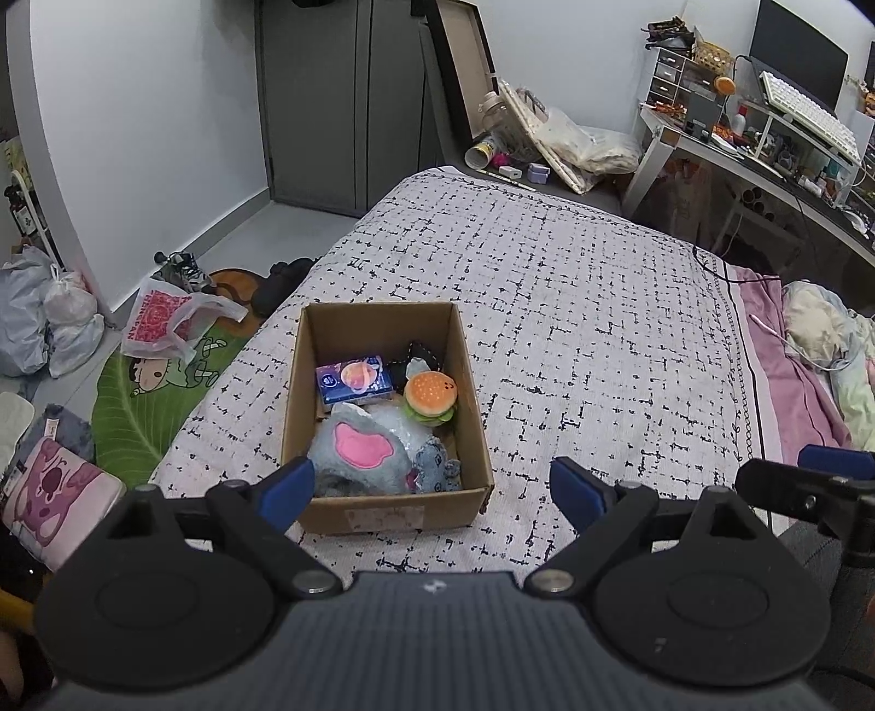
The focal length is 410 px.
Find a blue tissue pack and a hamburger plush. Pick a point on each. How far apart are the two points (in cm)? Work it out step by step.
Blue tissue pack: at (362, 381), depth ≈ 41.2 cm
Hamburger plush: at (430, 393), depth ≈ 37.7 cm
Gap across the image ≈ 6.9 cm
Depth gap = 41.2 - 37.7 = 3.5 cm
Straight-line distance = √(gap across the image² + depth gap²) = √(6.9² + 3.5²) = 7.7 cm
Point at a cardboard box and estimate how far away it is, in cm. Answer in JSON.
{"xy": [332, 332], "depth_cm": 41.4}
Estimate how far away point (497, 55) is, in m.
0.972
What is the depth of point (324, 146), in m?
1.391
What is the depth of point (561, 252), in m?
0.640
